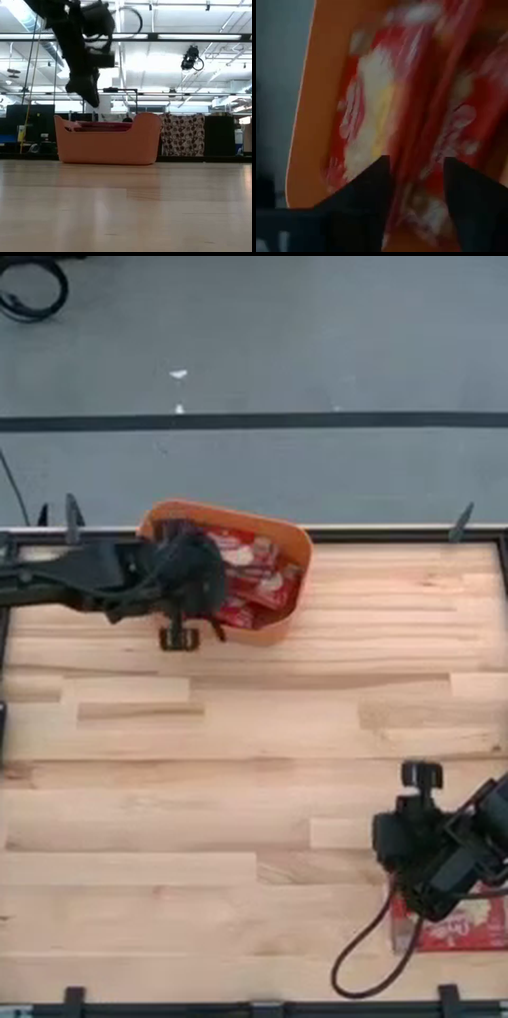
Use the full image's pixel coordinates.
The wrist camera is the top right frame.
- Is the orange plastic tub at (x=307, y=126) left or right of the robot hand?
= left
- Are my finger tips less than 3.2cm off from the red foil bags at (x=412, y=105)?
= no
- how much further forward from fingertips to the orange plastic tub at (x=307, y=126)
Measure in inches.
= 4.2
